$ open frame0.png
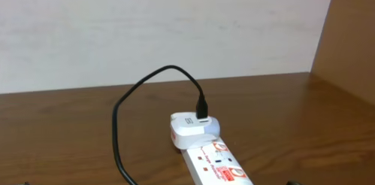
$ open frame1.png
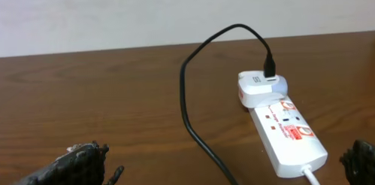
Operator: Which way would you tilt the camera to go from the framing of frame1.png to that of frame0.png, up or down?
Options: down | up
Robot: up
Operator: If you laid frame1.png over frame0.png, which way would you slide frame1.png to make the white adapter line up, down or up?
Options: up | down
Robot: down
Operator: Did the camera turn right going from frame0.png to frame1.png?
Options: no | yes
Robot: no
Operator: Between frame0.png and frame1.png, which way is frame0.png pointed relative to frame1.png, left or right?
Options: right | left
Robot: right
